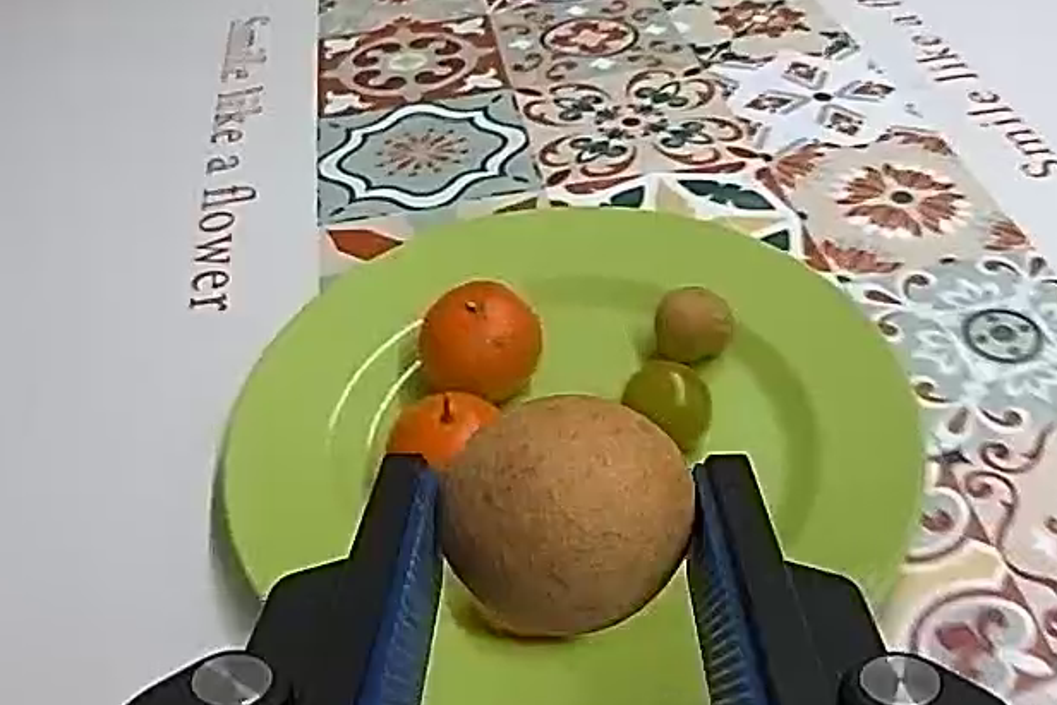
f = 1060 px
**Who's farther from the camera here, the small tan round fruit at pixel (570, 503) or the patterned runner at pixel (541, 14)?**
The patterned runner

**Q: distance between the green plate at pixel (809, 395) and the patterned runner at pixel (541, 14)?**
33 centimeters

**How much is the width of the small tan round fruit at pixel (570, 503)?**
3 centimeters

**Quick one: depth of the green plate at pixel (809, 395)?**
34 centimeters

